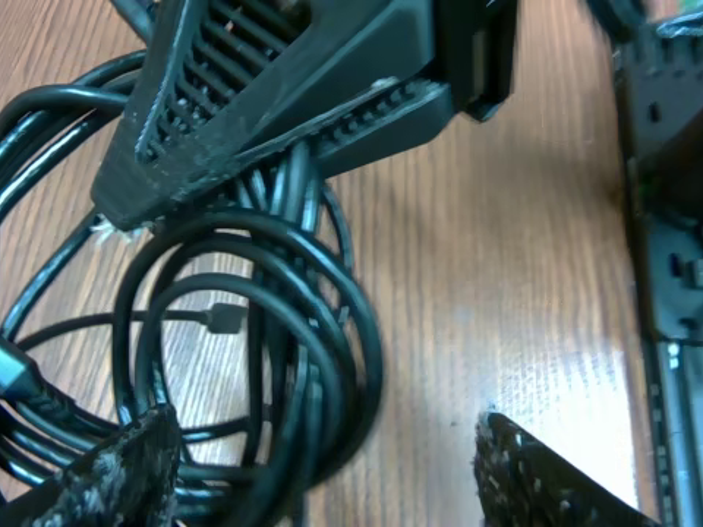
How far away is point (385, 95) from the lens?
10.6 centimetres

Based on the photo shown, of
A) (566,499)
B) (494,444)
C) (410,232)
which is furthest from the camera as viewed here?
(410,232)

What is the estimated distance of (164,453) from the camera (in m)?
0.085

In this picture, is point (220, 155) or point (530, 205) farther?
point (530, 205)

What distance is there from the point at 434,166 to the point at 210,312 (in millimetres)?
189

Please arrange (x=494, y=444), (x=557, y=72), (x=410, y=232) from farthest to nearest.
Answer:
(x=557, y=72) → (x=410, y=232) → (x=494, y=444)

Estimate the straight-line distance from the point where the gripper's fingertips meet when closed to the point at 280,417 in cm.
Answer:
2.0

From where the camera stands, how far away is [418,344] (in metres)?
0.304

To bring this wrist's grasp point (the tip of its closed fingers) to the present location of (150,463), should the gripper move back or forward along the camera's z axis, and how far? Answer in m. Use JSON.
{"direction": "back", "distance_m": 0.017}

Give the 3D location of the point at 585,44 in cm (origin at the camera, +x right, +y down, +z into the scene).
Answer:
(18.8, -17.7, 38.9)

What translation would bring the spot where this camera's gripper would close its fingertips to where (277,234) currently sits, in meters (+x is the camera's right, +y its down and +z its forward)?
(-0.012, -0.040, 0.008)

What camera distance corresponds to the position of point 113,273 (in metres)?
0.326

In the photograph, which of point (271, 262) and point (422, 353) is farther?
point (422, 353)

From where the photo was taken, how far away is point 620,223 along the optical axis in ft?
1.087

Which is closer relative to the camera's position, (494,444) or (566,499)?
(566,499)

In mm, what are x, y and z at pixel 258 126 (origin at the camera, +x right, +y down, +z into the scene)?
(-19, -27, 95)

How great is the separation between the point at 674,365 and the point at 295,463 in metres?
0.267

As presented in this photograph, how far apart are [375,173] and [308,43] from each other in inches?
10.27

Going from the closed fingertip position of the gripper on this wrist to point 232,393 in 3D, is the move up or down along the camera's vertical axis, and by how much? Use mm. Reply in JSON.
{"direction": "down", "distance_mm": 47}

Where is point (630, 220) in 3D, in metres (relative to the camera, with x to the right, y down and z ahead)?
(0.188, -0.029, 0.326)

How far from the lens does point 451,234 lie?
33.1 centimetres

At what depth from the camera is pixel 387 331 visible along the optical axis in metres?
0.307

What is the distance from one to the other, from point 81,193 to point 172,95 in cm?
29.4

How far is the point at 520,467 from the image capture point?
7.7cm

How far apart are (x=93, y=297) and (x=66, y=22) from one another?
269mm

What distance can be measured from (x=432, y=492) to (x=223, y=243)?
8.89 inches

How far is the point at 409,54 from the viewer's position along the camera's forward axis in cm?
9.3
